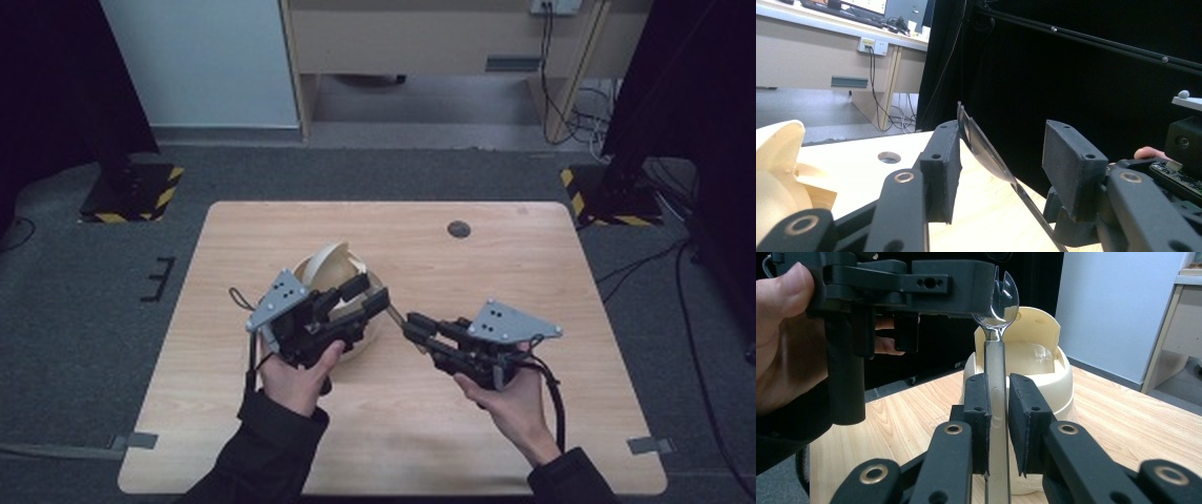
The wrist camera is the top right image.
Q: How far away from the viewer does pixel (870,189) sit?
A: 0.399 m.
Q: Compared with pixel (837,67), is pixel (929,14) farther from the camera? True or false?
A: True.
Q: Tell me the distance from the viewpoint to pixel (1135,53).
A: 0.934 m.
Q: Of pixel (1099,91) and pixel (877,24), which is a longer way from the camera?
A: Pixel (877,24).
